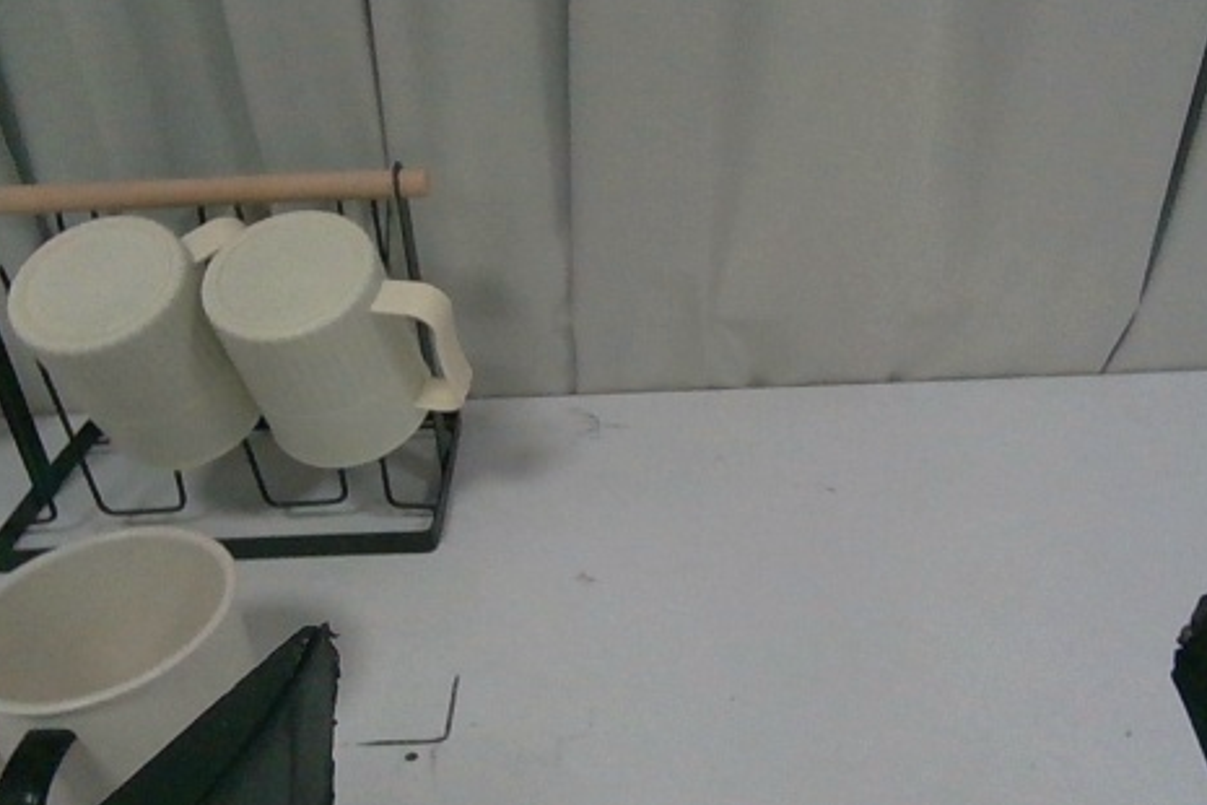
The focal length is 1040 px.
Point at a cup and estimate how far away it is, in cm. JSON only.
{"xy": [304, 310], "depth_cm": 42.7}
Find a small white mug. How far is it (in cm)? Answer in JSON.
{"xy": [107, 640], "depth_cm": 41.4}
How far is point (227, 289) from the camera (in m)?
0.434
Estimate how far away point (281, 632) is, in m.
0.478
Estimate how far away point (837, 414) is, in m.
0.633
